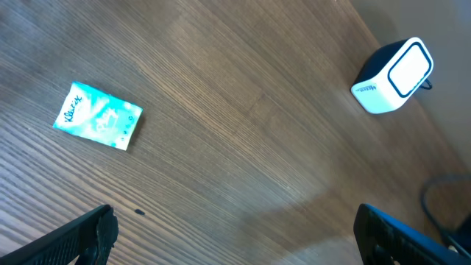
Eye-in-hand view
**How broad is the crinkled packet @ (97, 117)? Round it.**
5 cm.

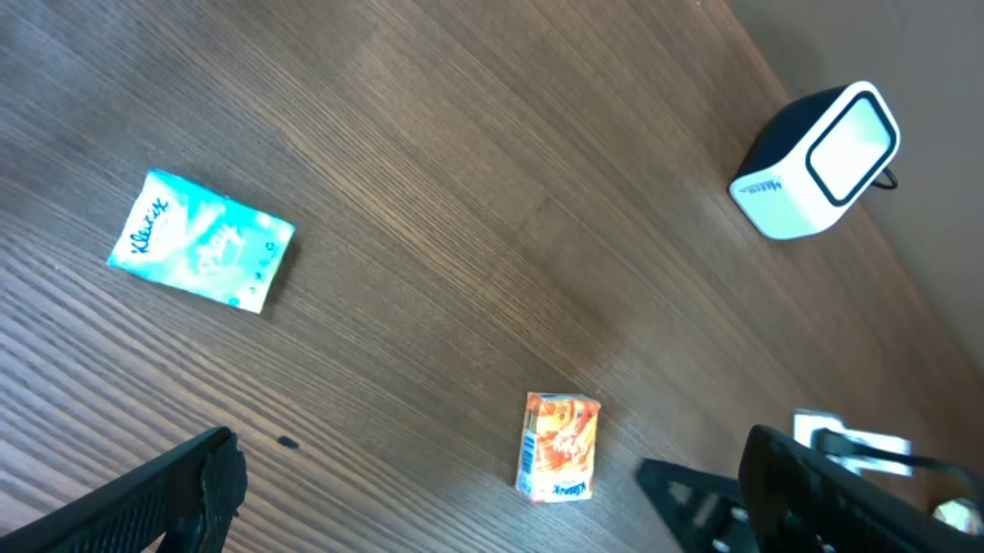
**How broad is the orange box @ (555, 475)? Round it.**
5 cm.

